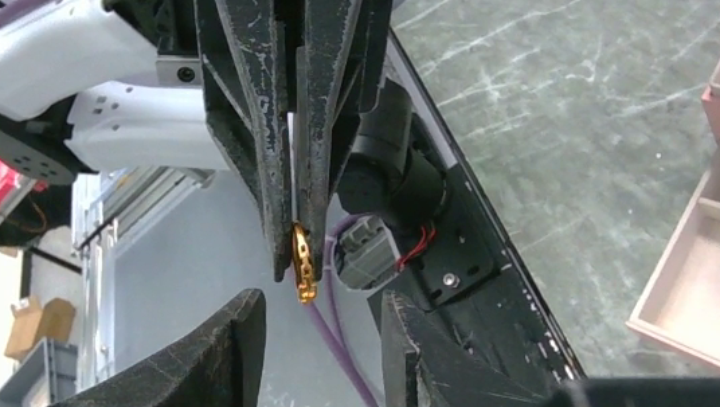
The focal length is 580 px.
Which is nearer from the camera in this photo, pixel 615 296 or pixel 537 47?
pixel 615 296

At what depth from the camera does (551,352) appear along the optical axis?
1.290ft

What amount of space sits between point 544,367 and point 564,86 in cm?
23.1

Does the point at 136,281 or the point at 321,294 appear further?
the point at 136,281

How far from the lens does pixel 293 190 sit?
0.484ft

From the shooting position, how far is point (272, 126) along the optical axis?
14.7cm

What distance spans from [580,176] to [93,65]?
34.4 cm

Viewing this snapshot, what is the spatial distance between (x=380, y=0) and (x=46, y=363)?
102.83 inches

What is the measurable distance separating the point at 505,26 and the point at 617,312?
0.298m

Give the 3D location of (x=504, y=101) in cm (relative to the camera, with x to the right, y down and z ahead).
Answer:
(12.6, -8.9, 51.9)

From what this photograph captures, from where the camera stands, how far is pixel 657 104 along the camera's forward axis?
1.410 feet

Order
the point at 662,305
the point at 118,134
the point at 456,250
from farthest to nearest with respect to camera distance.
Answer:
the point at 456,250 → the point at 118,134 → the point at 662,305

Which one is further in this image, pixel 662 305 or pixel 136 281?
pixel 136 281

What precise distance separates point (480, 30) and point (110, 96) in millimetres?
347

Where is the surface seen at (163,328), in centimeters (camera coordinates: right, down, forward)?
(-23.8, 15.1, 68.9)

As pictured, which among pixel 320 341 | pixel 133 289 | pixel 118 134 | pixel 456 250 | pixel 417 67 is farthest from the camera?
pixel 133 289

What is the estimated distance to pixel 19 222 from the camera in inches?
49.35

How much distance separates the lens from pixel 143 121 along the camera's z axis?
42.5cm

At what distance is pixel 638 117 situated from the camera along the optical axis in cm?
43.4

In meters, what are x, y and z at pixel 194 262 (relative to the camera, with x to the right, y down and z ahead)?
(-0.204, 0.073, 0.707)

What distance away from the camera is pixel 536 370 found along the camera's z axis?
395 millimetres

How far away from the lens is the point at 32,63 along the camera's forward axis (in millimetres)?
356
